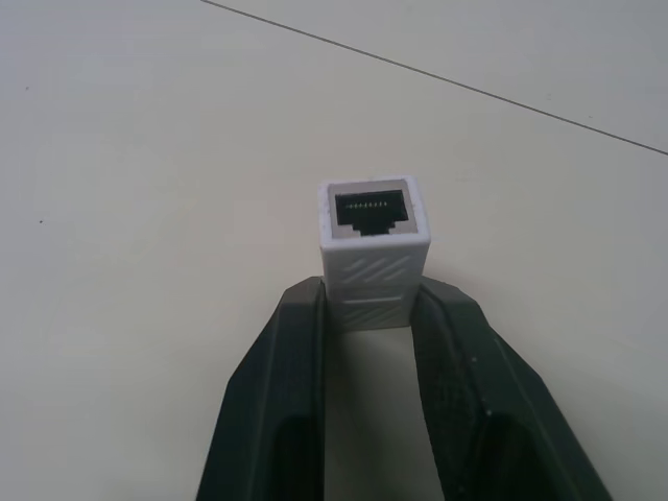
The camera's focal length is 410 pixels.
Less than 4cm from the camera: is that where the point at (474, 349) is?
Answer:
Nope.
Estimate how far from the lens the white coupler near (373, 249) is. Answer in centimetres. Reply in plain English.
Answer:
The depth is 7.6cm.
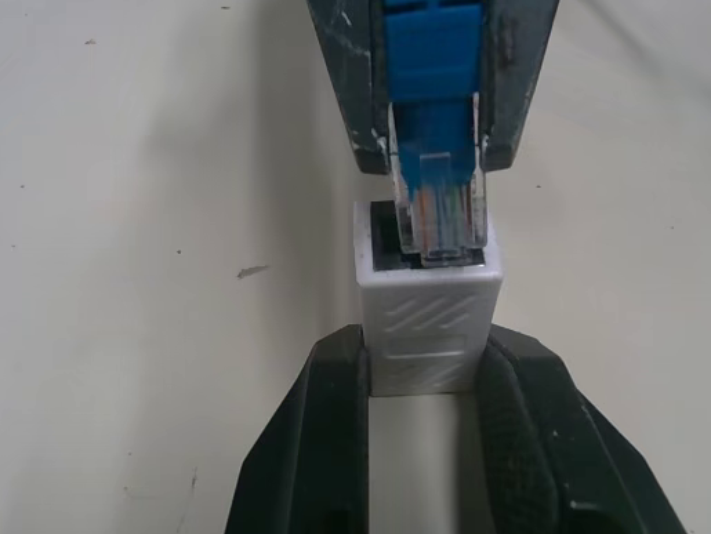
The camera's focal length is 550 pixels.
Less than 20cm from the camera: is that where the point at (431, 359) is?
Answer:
Yep.
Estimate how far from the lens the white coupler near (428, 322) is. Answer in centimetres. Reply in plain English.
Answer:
The depth is 8.1cm.
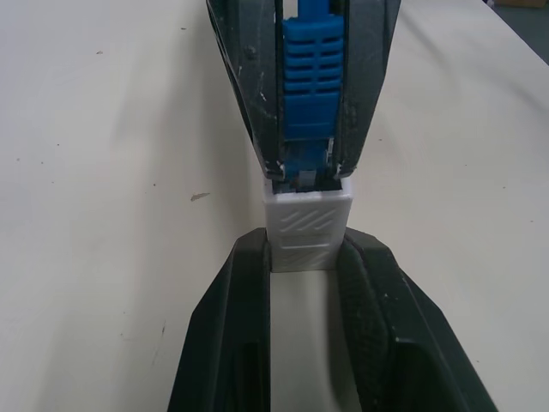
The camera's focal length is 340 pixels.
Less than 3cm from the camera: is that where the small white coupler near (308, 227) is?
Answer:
Nope.
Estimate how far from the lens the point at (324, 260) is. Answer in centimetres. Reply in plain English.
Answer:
The depth is 9.4cm.
